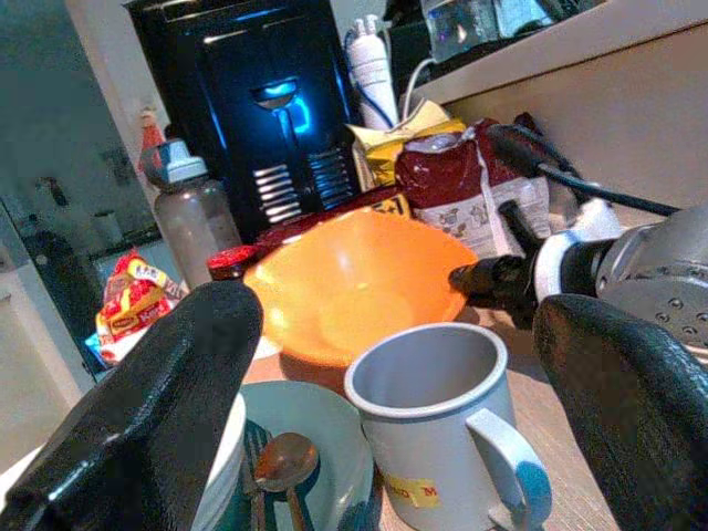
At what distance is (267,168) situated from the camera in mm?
638

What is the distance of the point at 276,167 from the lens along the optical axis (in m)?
0.642

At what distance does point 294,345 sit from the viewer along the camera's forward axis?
35.7cm

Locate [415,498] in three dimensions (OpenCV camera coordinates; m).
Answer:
(0.028, 0.112, 0.216)

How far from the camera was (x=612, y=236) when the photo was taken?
26.4 centimetres

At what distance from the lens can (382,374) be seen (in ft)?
0.847

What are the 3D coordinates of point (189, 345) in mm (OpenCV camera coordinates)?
(-26, 13, 70)

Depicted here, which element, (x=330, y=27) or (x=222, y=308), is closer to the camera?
(x=222, y=308)

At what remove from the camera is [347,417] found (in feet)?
0.924

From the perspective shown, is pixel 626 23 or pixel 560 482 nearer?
pixel 560 482

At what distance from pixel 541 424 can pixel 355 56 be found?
0.581m

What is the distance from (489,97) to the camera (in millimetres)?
579

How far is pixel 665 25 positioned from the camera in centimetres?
30.6

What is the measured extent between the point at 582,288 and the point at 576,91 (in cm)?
28.6

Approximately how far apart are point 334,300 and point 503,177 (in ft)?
0.744

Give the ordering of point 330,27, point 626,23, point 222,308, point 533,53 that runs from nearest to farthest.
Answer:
point 222,308 → point 626,23 → point 533,53 → point 330,27

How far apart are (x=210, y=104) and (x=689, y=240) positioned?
1.849ft
